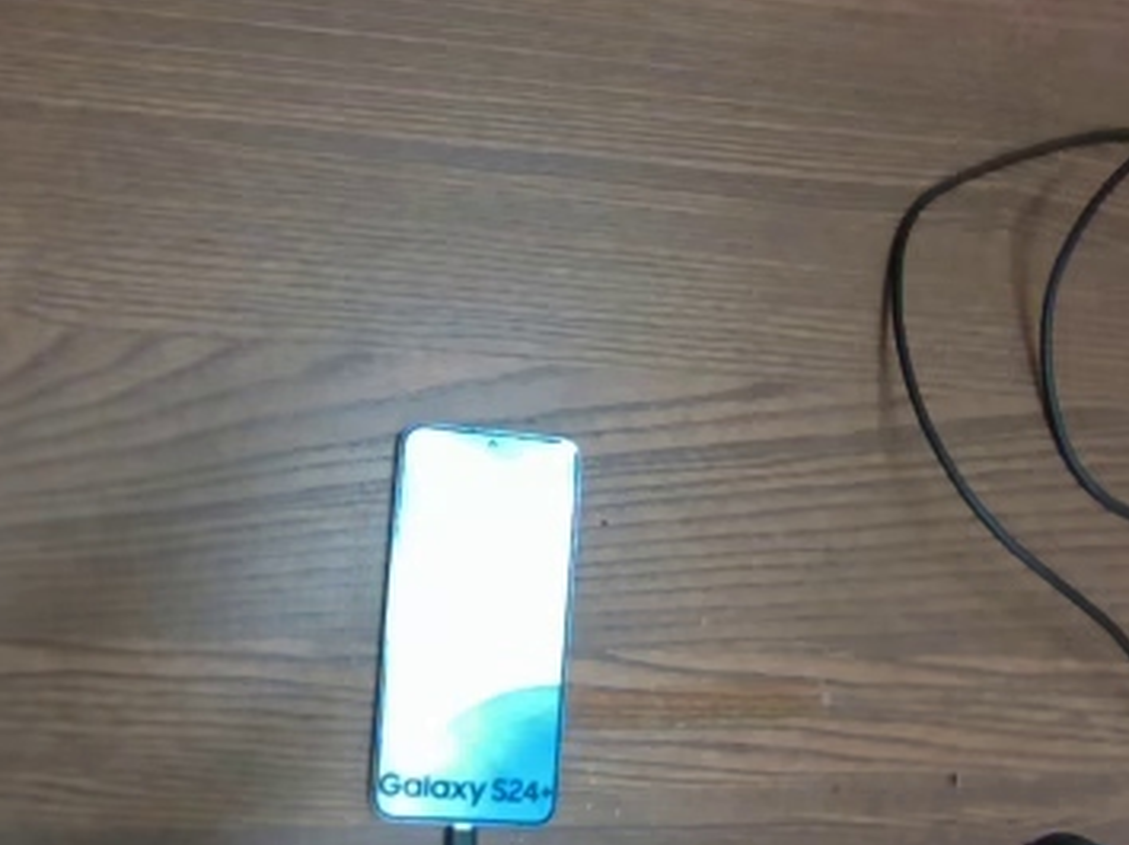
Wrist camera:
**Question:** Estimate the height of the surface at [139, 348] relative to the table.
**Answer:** approximately 0 mm

